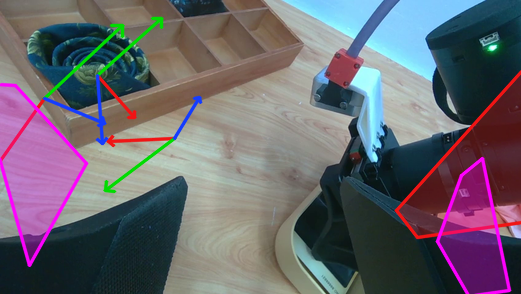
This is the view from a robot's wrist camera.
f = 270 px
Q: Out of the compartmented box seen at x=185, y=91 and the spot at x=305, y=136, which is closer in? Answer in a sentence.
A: The compartmented box seen at x=185, y=91 is closest.
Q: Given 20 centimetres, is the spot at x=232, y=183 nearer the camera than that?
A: no
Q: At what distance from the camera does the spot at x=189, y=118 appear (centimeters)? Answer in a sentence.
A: That's 31.9 centimetres.
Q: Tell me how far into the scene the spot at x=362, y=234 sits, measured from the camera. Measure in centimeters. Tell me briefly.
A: 11.7 centimetres, roughly.
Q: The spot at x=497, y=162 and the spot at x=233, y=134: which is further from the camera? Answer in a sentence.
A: The spot at x=233, y=134 is farther.
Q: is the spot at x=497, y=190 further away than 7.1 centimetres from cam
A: yes
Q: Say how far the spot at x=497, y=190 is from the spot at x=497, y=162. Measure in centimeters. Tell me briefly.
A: ~1.8 centimetres
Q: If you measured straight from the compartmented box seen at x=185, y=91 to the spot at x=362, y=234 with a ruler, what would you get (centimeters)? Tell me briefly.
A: Around 24.6 centimetres, point to point.
